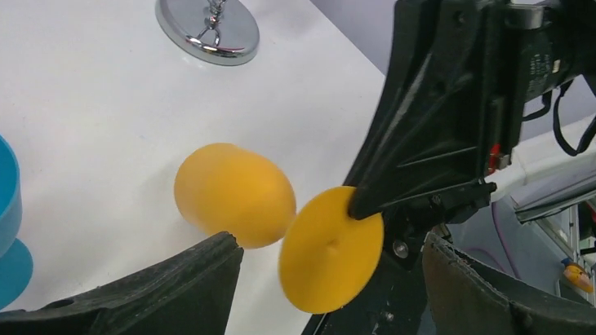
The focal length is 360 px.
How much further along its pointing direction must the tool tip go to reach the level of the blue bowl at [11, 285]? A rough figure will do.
0.04 meters
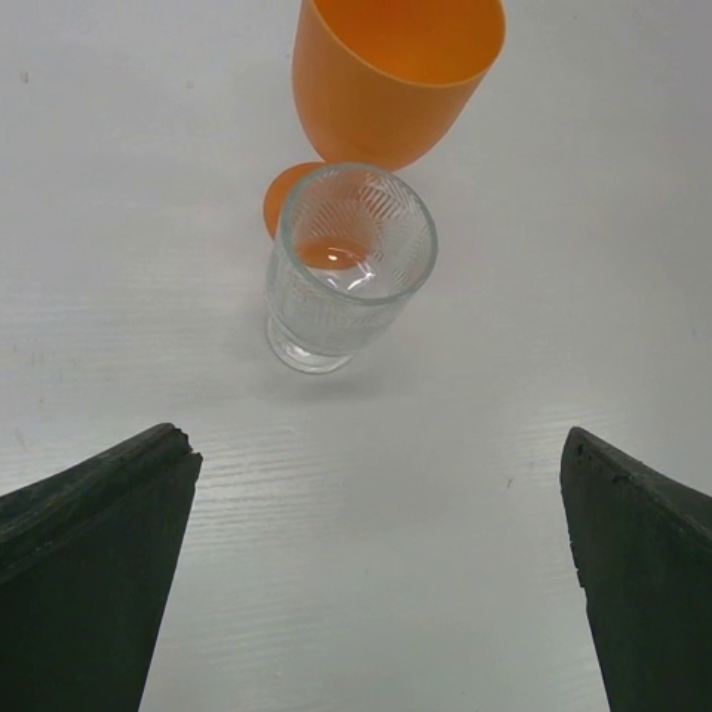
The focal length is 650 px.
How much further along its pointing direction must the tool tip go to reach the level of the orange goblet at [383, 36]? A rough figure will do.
0.22 meters
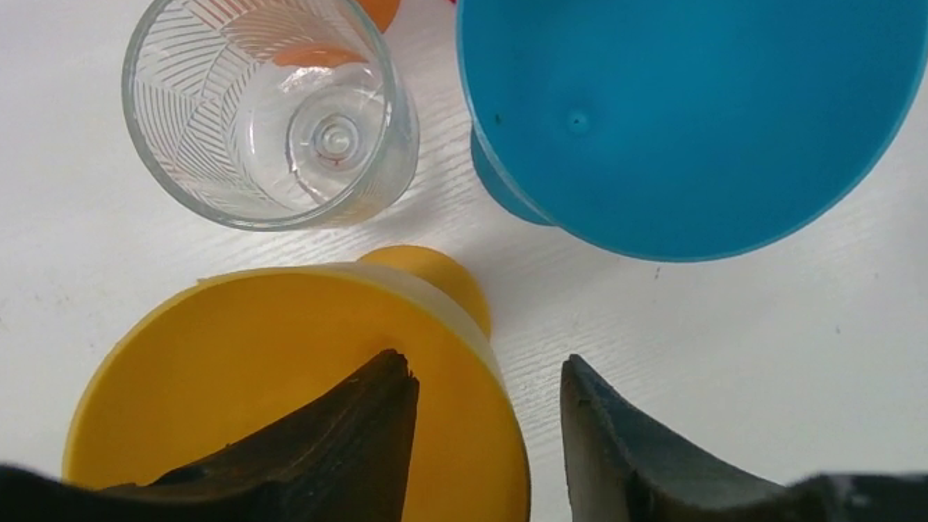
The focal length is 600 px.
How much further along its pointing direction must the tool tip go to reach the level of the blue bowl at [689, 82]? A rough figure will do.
0.07 meters
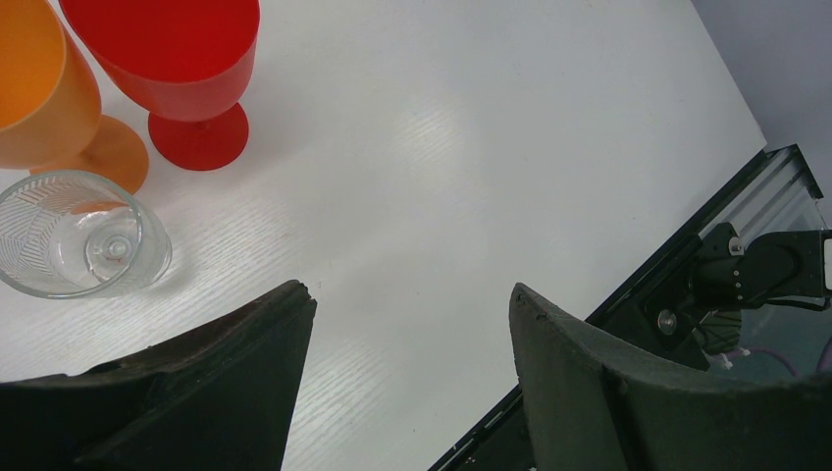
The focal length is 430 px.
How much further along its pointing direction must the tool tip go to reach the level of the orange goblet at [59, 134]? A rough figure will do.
0.08 meters
